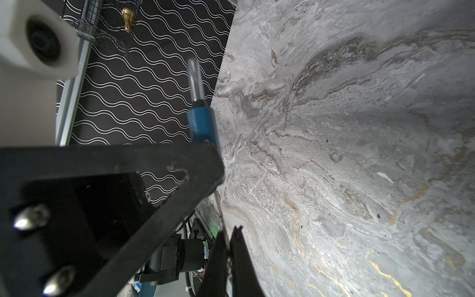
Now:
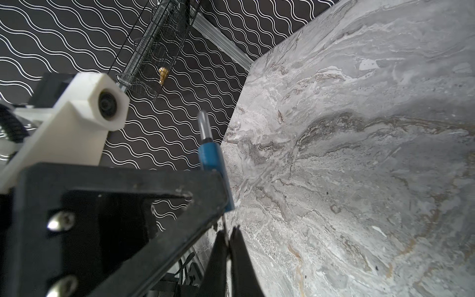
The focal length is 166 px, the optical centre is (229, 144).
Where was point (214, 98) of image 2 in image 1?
[199, 45]
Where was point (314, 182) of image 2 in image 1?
[312, 130]
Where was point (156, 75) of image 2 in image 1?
[122, 21]
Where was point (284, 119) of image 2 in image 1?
[278, 60]
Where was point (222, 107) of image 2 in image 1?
[209, 57]
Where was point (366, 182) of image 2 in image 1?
[374, 123]
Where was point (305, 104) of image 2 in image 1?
[304, 36]
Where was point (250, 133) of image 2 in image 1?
[241, 82]
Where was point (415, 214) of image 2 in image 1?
[434, 155]
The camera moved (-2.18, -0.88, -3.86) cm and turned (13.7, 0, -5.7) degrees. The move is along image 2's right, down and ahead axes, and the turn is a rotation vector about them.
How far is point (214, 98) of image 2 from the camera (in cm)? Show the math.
In image 1: (199, 45)
Lens distortion: small, but non-square pixels can throw off triangulation
Estimated depth ≈ 72.8 cm
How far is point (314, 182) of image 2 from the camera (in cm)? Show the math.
In image 1: (312, 130)
Lens distortion: small
Without the rotation = (312, 130) rotated by (-13.7, 0, 5.7) degrees = (312, 178)
Disparity in y = 178 - 182 = -4 px, too small to triangulate
Estimated depth ≈ 27.9 cm
